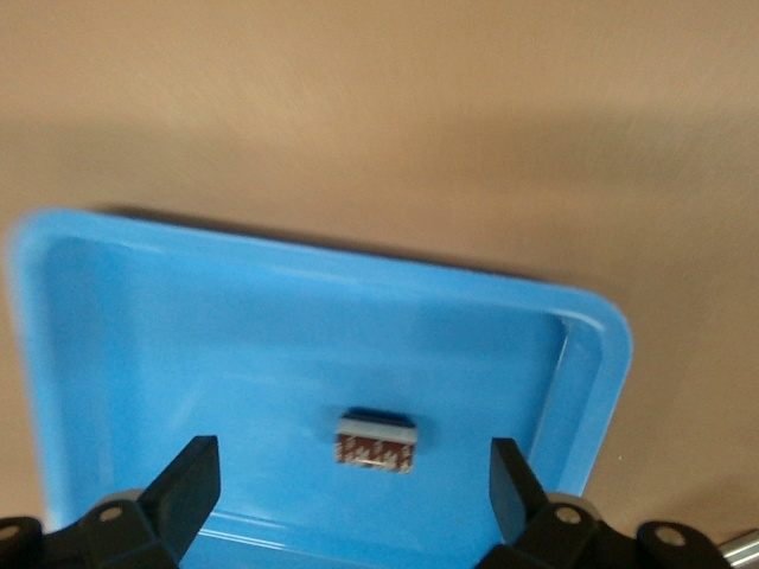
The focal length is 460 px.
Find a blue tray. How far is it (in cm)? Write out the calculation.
Pixel: (167, 334)
Endpoints: (29, 374), (593, 458)
Apparent size = sqrt((593 - 29)^2 + (458 - 374)^2) = 570 px
Physical size ≈ 33.0 cm
Depth = focal length * physical size / apparent size = 460 * 33.0 / 570 = 26.6 cm
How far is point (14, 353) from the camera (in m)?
0.300
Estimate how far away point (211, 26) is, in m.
0.224
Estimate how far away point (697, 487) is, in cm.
29.1
